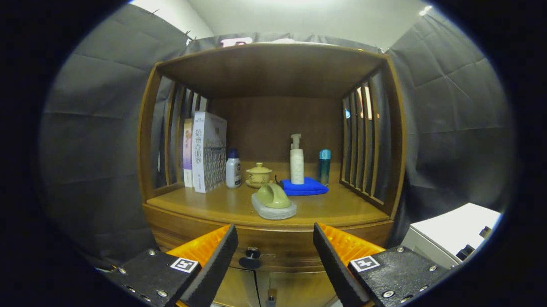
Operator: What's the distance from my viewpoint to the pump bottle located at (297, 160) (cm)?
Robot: 51.8 cm.
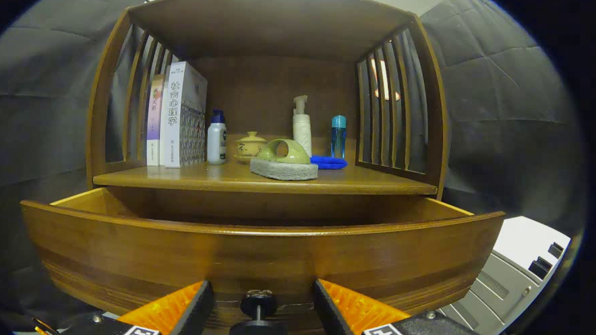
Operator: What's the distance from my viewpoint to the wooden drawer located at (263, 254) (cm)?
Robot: 12.9 cm.
